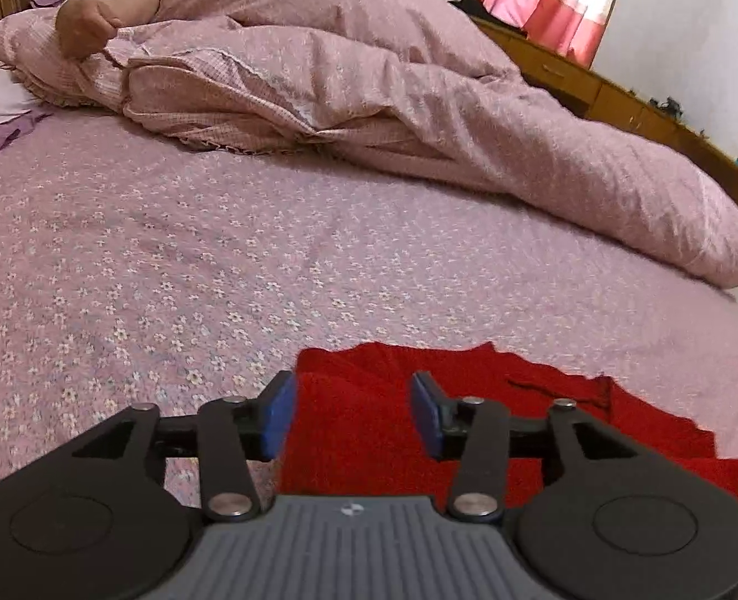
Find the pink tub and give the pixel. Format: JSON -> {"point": null}
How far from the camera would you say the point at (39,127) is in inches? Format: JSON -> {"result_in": 19}
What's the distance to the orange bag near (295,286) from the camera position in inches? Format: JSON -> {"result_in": null}
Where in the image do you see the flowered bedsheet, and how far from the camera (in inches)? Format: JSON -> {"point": [132, 268], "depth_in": 13}
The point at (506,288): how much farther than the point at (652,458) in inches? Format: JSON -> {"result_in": 16}
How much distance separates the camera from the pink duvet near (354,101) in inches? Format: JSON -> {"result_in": 21}
